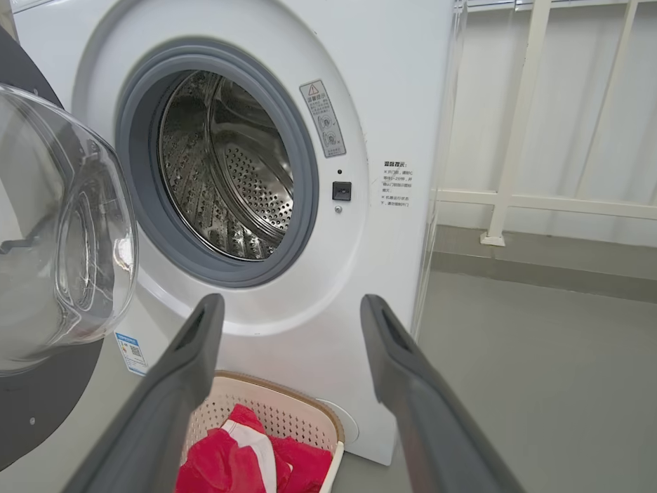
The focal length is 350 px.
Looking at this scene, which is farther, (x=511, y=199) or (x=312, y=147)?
(x=511, y=199)

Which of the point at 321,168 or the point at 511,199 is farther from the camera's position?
the point at 511,199

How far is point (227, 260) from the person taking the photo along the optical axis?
0.598m

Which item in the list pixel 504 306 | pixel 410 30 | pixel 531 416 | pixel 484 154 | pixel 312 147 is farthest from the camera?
pixel 484 154

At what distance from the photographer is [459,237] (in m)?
1.387

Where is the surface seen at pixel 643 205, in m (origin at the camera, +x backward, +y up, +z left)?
(-1.181, 0.125, -0.973)

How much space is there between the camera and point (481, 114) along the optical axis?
1307 mm

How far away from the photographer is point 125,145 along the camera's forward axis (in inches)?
20.41

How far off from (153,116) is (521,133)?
1.097 m

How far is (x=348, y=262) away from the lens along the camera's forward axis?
46.5cm

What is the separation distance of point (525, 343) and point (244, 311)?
30.21 inches

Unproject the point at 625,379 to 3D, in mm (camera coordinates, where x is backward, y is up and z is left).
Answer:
(-822, -302, -670)

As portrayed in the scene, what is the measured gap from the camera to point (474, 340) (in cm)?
94.3

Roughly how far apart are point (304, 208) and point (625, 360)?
0.922 metres

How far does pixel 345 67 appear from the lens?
1.212 ft

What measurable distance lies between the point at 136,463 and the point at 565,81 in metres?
1.506

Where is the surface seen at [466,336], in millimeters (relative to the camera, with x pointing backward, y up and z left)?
(-965, -244, -368)

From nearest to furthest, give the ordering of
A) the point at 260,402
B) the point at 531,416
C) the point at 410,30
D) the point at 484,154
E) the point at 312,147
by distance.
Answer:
the point at 410,30 < the point at 312,147 < the point at 260,402 < the point at 531,416 < the point at 484,154

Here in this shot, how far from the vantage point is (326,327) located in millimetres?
498

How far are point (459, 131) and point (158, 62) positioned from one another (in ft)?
3.706

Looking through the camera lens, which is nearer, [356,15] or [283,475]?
[356,15]

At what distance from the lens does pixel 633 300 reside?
44.61 inches

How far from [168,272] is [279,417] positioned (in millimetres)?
330
